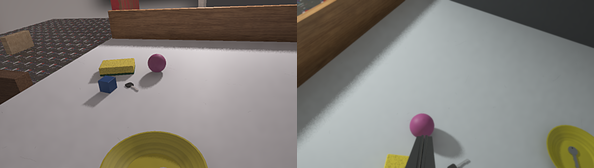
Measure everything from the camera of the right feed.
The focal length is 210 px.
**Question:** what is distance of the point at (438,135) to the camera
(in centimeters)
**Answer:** About 50.4 centimeters.

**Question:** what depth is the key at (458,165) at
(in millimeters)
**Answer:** About 461 millimeters.

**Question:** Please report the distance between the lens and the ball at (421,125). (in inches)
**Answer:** About 18.0 inches from the camera.

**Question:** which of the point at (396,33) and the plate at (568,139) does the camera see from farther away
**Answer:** The more distant is the point at (396,33).

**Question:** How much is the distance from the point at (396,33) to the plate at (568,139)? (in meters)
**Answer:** The distance is about 0.615 meters.

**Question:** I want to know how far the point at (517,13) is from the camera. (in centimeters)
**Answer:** 86.5 centimeters or so.

